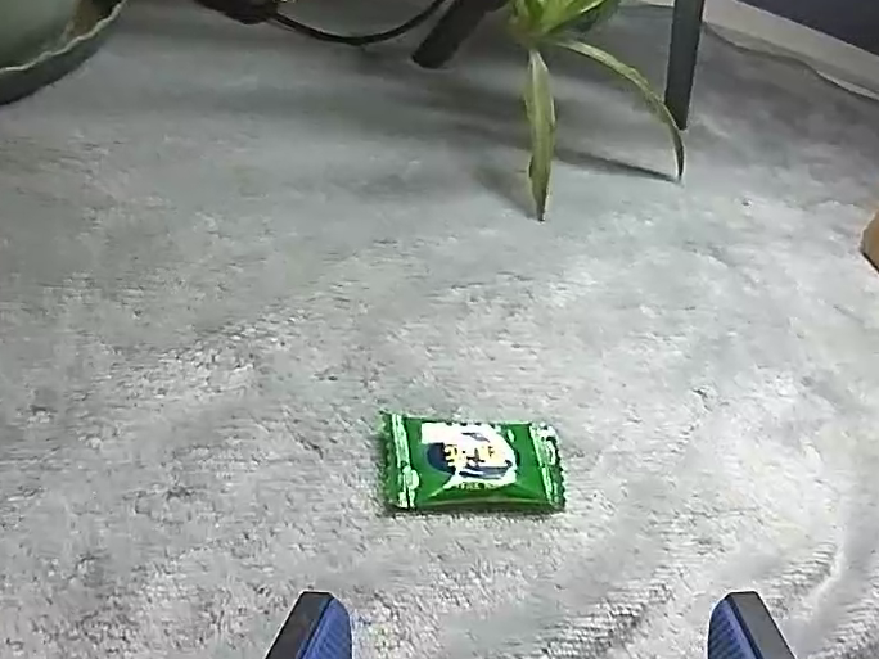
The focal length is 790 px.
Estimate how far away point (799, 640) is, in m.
0.201
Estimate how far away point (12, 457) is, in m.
0.153
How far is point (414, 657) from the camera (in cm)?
16.3
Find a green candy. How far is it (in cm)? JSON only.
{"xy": [433, 463], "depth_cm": 19.2}
